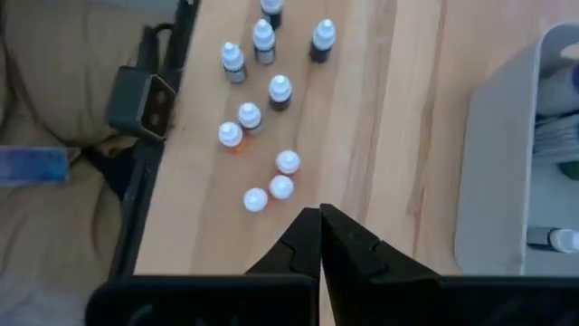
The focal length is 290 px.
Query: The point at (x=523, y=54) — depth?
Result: 20.1 cm
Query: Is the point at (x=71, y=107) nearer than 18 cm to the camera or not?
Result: Nope
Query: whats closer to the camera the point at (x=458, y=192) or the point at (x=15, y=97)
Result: The point at (x=458, y=192)
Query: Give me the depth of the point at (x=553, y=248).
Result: 23.1 cm
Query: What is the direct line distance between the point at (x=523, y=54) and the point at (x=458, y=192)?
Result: 11.7 cm
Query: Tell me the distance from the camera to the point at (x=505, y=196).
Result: 19.2 cm
